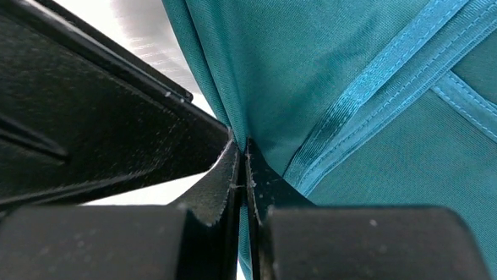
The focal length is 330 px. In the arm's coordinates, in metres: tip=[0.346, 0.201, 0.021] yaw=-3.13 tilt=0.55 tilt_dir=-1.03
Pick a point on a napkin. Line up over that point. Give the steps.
Napkin: pixel (341, 9)
Spot straight below the gripper: (242, 147)
Gap right in the picture ~ 0.037 m
Gap up in the picture ~ 0.060 m
Picture right, in the arm's axes = (cos(yaw), sin(yaw)) = (cos(-3.13), sin(-3.13)) = (-1.000, -0.012)
Picture up, in the arm's axes = (-sin(yaw), cos(yaw)) = (0.012, -1.000)
Move = gap right * picture right + gap up * picture up = 0.037 * (-1.000, -0.012) + 0.060 * (0.012, -1.000) = (-0.036, -0.060) m
Target = tip + move = (0.346, 0.201) + (-0.036, -0.060) = (0.310, 0.141) m
Distance to move = sqrt((-0.036)**2 + (-0.060)**2) = 0.070 m
Lined up before the move (within 0.02 m)? 0.070 >= 0.02, so no
